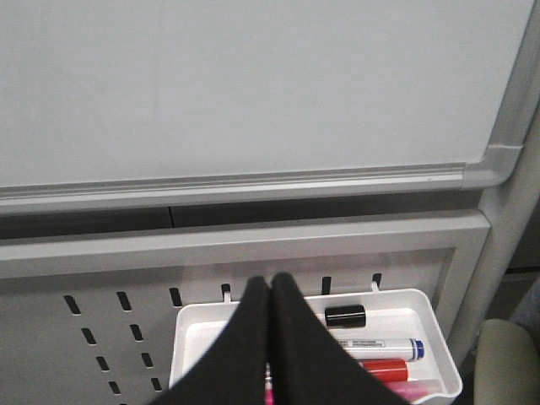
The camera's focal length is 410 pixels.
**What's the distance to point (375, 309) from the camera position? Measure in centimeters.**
Approximately 33.8 centimeters.

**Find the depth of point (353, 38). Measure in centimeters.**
That's 21.2 centimeters.

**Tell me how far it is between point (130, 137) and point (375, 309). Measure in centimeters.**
23.1 centimeters

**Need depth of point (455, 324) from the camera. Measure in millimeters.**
Estimated at 366 millimeters.

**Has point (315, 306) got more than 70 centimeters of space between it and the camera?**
Nope

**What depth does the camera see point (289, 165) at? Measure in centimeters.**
25.7 centimeters or so.

